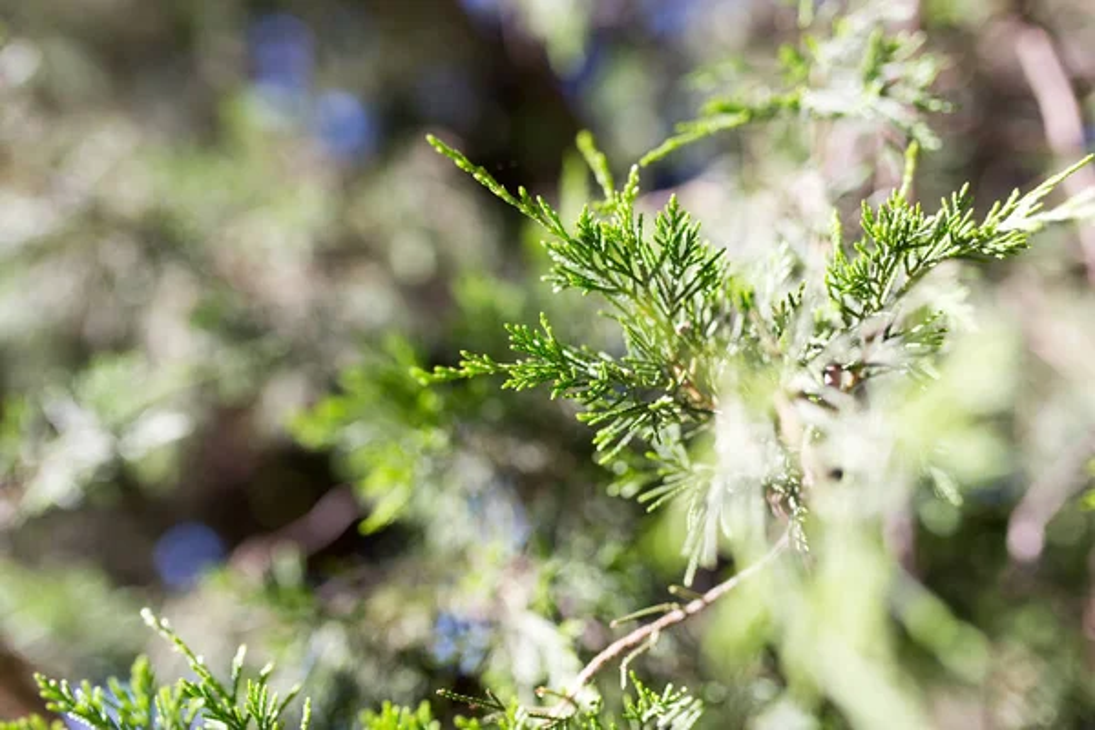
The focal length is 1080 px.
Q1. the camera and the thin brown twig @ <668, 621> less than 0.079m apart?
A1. no

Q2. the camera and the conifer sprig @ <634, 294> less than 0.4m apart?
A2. yes

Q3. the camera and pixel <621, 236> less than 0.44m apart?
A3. yes

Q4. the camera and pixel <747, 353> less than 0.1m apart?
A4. no

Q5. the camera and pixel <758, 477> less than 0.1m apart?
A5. no

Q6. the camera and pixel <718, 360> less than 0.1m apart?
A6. no

